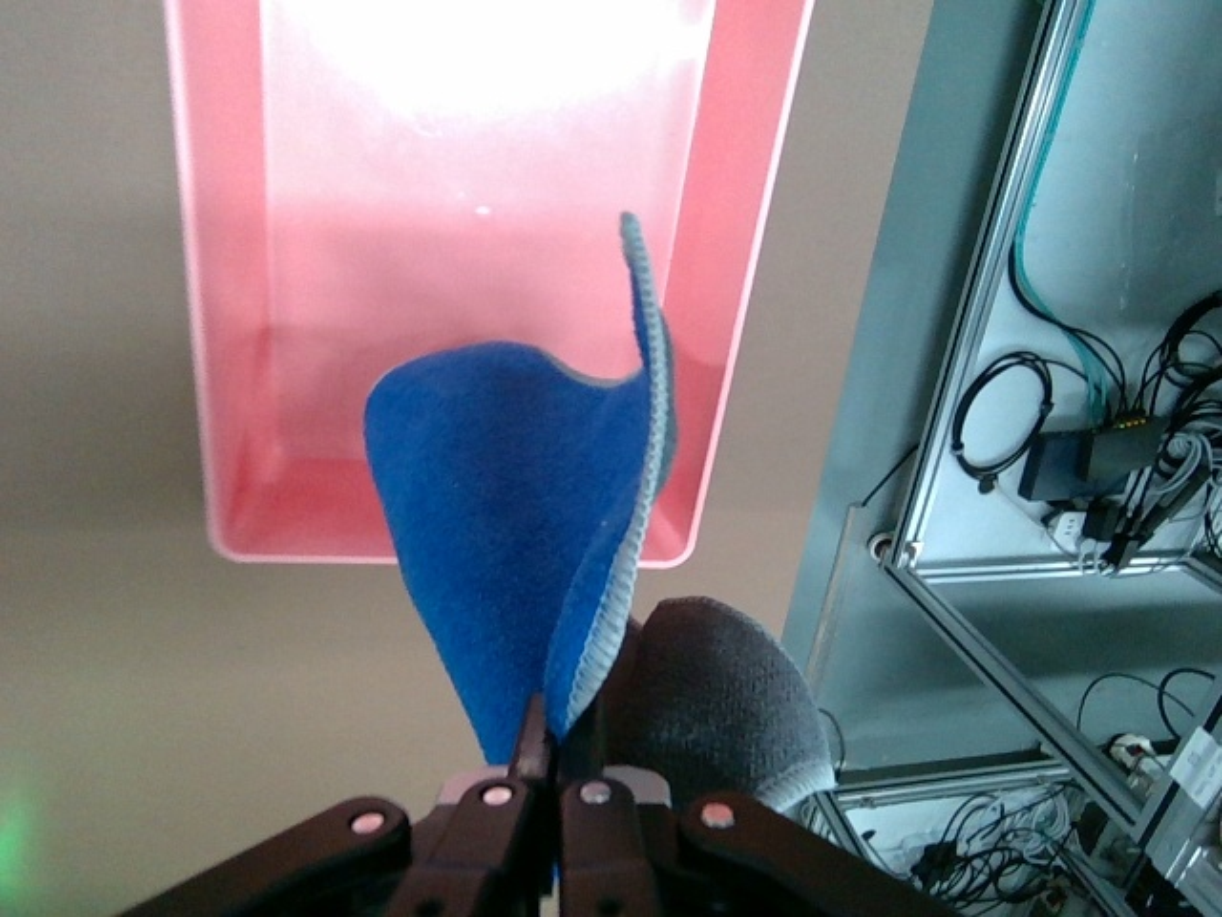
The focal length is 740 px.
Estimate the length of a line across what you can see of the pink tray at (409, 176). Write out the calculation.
True size ≈ 24.1 cm
Edge pixels: (189, 282), (749, 282)
Apparent size = 749 − 189 = 560 px
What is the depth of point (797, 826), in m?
0.11
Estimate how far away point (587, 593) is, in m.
0.15
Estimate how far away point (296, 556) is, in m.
0.36
